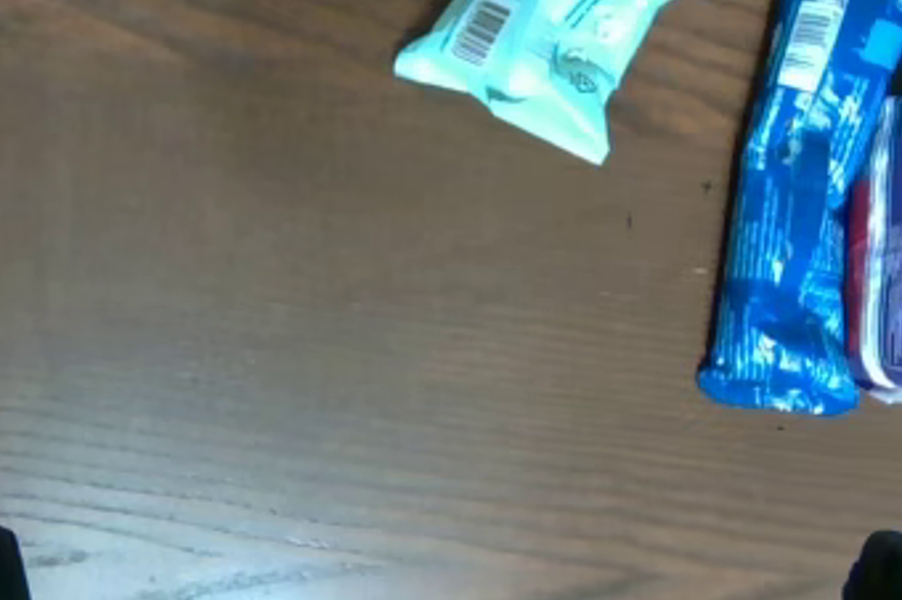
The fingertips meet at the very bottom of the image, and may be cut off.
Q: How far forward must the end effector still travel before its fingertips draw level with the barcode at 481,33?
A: 24.5 centimeters
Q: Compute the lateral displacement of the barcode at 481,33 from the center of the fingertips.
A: right 1.8 centimeters
